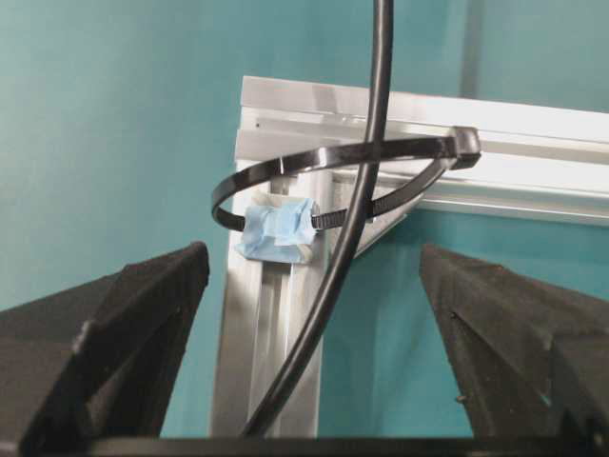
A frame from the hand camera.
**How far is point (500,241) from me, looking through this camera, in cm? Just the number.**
21.1

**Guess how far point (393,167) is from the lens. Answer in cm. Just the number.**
18.1

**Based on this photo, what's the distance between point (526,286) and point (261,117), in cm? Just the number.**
10.4

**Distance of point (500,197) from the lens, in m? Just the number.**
0.191

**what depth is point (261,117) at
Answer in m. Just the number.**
0.188

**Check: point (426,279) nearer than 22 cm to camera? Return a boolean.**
true

